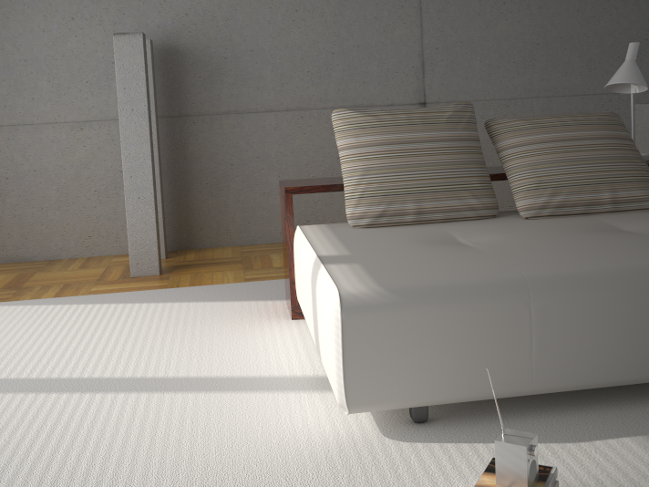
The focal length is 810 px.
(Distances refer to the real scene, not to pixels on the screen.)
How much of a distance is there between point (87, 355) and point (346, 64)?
353cm

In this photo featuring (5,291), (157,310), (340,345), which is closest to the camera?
(340,345)

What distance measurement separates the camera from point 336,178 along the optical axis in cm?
460

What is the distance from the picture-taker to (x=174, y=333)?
14.0ft

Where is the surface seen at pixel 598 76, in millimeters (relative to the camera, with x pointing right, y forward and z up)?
(2374, 6844, 1445)

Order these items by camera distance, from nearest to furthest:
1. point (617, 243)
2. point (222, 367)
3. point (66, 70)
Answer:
point (617, 243) < point (222, 367) < point (66, 70)

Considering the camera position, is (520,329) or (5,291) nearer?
(520,329)

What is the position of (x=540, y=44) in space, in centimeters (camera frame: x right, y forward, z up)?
(184, 673, 170)

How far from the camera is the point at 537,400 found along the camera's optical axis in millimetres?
3096

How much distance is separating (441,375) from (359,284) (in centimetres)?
42

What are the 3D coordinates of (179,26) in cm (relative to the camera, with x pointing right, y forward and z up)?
(-117, 634, 173)

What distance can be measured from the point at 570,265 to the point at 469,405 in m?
0.64

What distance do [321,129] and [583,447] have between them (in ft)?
14.2

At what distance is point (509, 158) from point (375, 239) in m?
0.99

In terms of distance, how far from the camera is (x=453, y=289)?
9.24 ft

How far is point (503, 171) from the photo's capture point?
446cm

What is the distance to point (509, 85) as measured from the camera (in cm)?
676

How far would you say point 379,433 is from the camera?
114 inches

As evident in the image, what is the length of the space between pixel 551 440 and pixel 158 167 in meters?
4.15

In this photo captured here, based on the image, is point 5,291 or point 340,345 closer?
point 340,345

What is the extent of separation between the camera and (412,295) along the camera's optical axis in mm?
2794

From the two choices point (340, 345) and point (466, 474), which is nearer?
point (466, 474)

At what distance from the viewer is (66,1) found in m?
6.20
